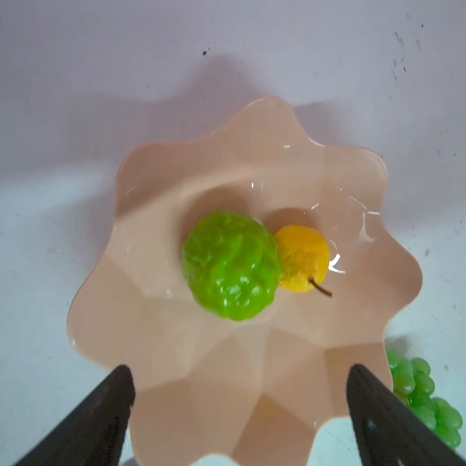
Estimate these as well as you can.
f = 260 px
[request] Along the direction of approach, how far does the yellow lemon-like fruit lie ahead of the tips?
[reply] 11.9cm.
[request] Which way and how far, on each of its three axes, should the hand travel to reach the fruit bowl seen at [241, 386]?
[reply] Right 0.4cm; down 12.1cm; forward 8.4cm.
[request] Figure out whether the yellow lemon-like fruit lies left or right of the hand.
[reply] Right.
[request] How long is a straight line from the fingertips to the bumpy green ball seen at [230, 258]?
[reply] 8.1cm.
